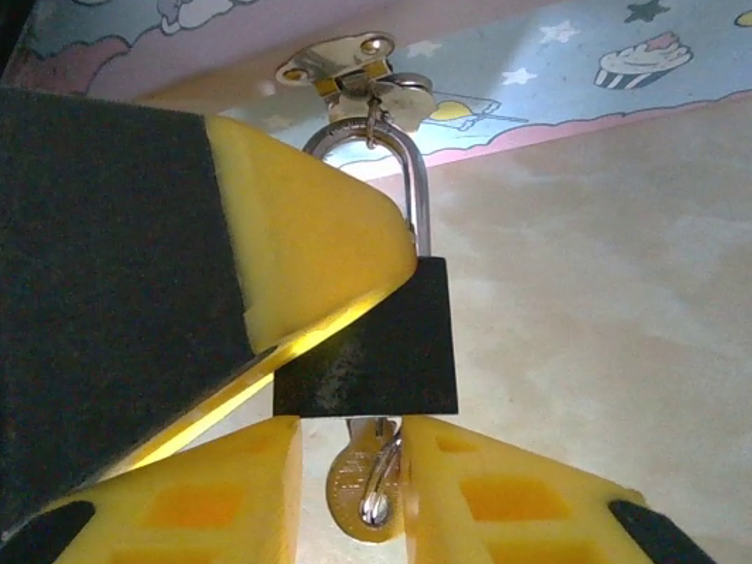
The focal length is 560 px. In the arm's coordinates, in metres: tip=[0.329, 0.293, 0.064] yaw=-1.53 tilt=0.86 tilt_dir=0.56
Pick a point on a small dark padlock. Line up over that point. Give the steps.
Small dark padlock: pixel (383, 341)
Going straight down, the gripper lands at: (367, 442)
Gap right in the image ≈ 0.007 m
Gap up in the image ≈ 0.017 m
Image right, in the arm's axes = (cos(yaw), sin(yaw)) = (cos(-1.53), sin(-1.53)) = (0.041, -0.999)
Image up, in the arm's axes = (-sin(yaw), cos(yaw)) = (0.999, 0.041)
Move = gap right × image right + gap up × image up = 0.007 × (0.041, -0.999) + 0.017 × (0.999, 0.041) = (0.017, -0.006) m
Goal = tip + move = (0.329, 0.293) + (0.017, -0.006) = (0.346, 0.287) m
Length of the move = √(0.017² + (-0.006)²) = 0.018 m
Lined up before moving (within 0.02 m)? 0.018 < 0.02, so yes
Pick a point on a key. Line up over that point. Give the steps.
Key: pixel (362, 489)
Going straight down, the gripper lands at: (367, 442)
Gap right in the image ≈ -0.002 m
Gap up in the image ≈ -0.009 m
Image right, in the arm's axes = (cos(yaw), sin(yaw)) = (cos(-1.53), sin(-1.53)) = (0.041, -0.999)
Image up, in the arm's axes = (-sin(yaw), cos(yaw)) = (0.999, 0.041)
Move = gap right × image right + gap up × image up = -0.002 × (0.041, -0.999) + (-0.009) × (0.999, 0.041) = (-0.009, 0.002) m
Goal = tip + move = (0.329, 0.293) + (-0.009, 0.002) = (0.320, 0.295) m
Length of the move = √((-0.009)² + 0.002²) = 0.009 m
Lined up before moving (within 0.02 m)? 0.009 < 0.02, so yes
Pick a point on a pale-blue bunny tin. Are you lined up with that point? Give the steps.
Pale-blue bunny tin: pixel (604, 47)
Going straight down, the gripper lands at: (367, 442)
Gap right in the image ≈ 0.046 m
Gap up in the image ≈ 0.069 m
Image right, in the arm's axes = (cos(yaw), sin(yaw)) = (cos(-1.53), sin(-1.53)) = (0.041, -0.999)
Image up, in the arm's axes = (-sin(yaw), cos(yaw)) = (0.999, 0.041)
Move = gap right × image right + gap up × image up = 0.046 × (0.041, -0.999) + 0.069 × (0.999, 0.041) = (0.071, -0.043) m
Goal = tip + move = (0.329, 0.293) + (0.071, -0.043) = (0.400, 0.250) m
Length of the move = √(0.071² + (-0.043)²) = 0.083 m
Lined up (within 0.02 m)? 0.083 ≥ 0.02, so no
